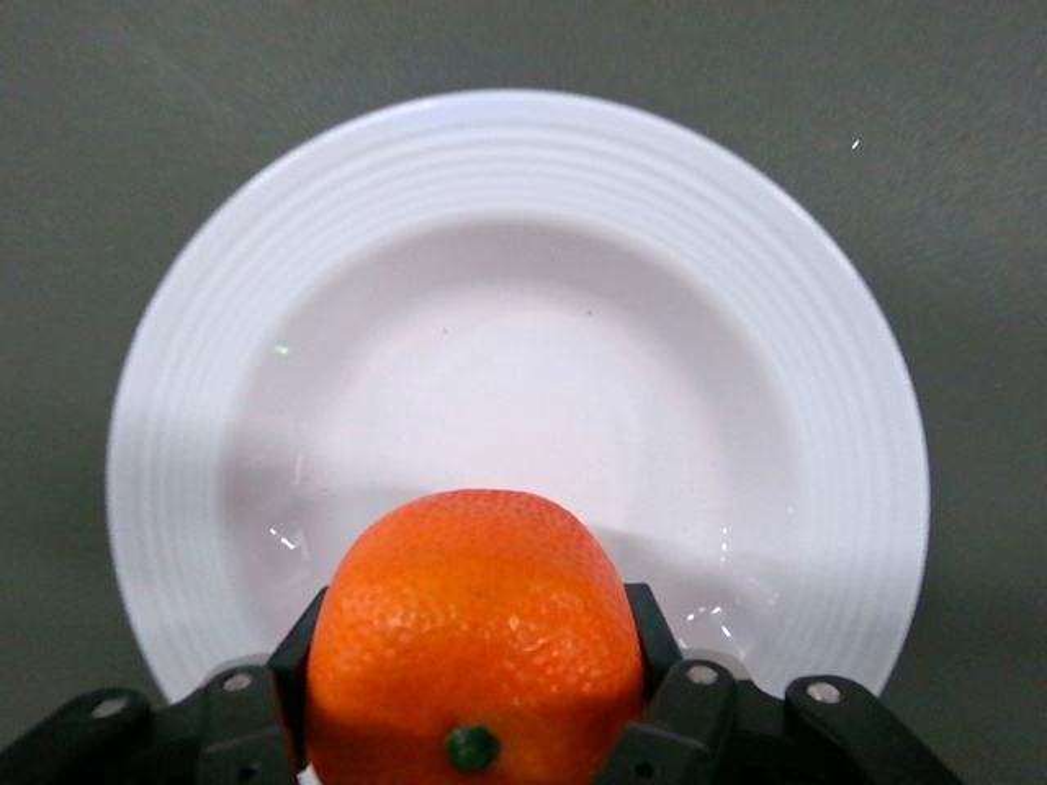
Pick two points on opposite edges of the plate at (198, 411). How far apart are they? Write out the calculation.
Physical size ~ 21.7 cm
Edges: (117, 397), (912, 391)
Apparent size = sqrt((912 - 117)**2 + (397 - 391)**2) = 795 px
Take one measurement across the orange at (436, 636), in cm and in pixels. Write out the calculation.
Physical size ~ 5.9 cm
Edges: (314, 636), (637, 636)
Apparent size = 637 - 314 = 323 px
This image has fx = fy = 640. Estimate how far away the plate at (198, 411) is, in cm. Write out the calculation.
Depth = focal length * physical size / apparent size = 640 * 21.7 / 795 = 17.5 cm
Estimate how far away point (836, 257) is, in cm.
16.6
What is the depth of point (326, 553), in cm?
19.5
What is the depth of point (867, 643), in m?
0.177
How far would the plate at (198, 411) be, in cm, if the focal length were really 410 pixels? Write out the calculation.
Depth = focal length * physical size / apparent size = 410 * 21.7 / 795 = 11.2 cm
